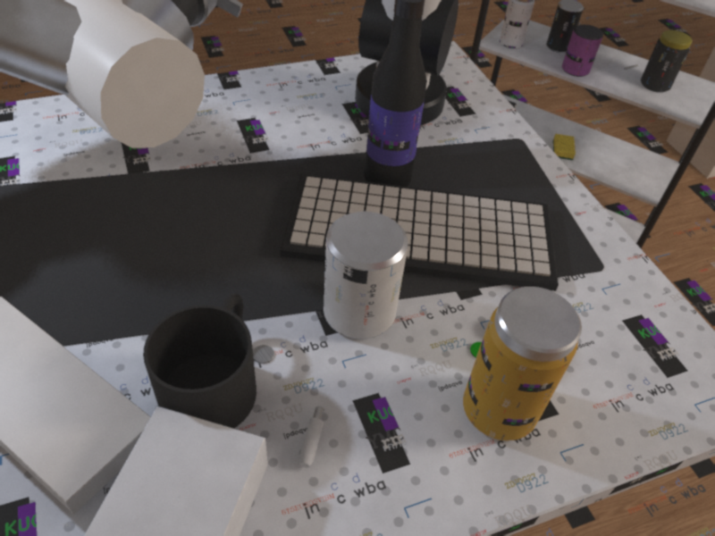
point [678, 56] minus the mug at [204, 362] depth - 96.3 cm.
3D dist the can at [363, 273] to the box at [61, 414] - 27.9 cm.
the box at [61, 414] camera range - 53.7 cm.
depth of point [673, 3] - 142.9 cm.
